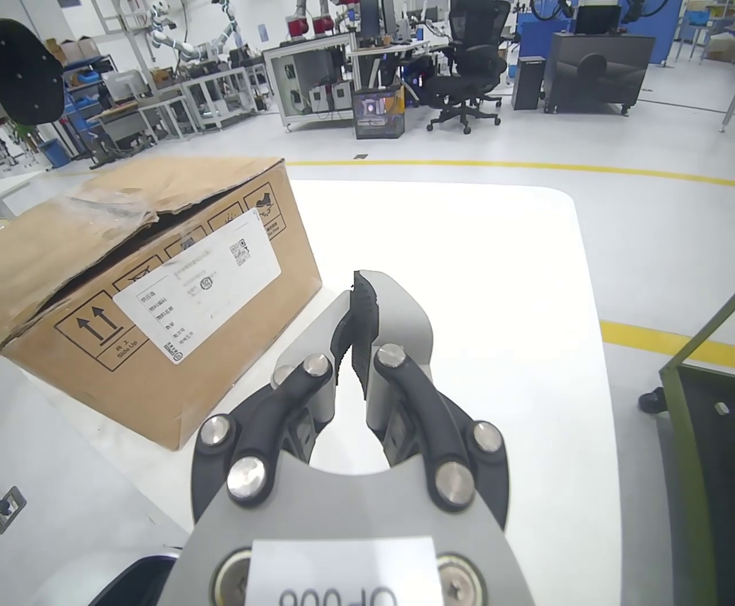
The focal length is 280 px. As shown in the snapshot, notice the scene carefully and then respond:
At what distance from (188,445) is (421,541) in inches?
10.43

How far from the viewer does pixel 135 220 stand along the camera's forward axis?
18.7 centimetres

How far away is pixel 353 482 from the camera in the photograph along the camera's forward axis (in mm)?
62

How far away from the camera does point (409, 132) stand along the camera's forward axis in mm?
2797

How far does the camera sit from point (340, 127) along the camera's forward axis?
332.9cm

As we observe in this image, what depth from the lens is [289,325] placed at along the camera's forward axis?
0.331 m

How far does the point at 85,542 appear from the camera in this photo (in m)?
0.744

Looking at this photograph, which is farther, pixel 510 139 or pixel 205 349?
pixel 510 139

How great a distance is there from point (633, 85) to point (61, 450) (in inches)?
184.85

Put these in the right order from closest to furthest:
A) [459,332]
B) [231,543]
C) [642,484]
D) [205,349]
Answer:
[231,543] → [205,349] → [459,332] → [642,484]

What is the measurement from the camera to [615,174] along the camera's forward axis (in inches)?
65.74

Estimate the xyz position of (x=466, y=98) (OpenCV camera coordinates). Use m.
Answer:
(1.063, -1.906, 2.568)

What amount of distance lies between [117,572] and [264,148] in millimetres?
3599

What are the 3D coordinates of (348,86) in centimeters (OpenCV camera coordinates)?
(-9.1, -234.7, 300.6)

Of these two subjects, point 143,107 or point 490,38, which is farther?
point 143,107

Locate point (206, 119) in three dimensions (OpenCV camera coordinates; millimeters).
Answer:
(-2480, -2906, 4422)

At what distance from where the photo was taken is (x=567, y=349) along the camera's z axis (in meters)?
0.256

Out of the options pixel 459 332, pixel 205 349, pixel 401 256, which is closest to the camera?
pixel 205 349

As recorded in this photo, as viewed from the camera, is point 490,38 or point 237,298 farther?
point 490,38

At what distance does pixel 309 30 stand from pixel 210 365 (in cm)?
463.3

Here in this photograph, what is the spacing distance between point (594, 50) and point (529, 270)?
3.546 meters

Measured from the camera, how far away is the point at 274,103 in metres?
5.353

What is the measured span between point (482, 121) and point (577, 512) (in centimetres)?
340.9
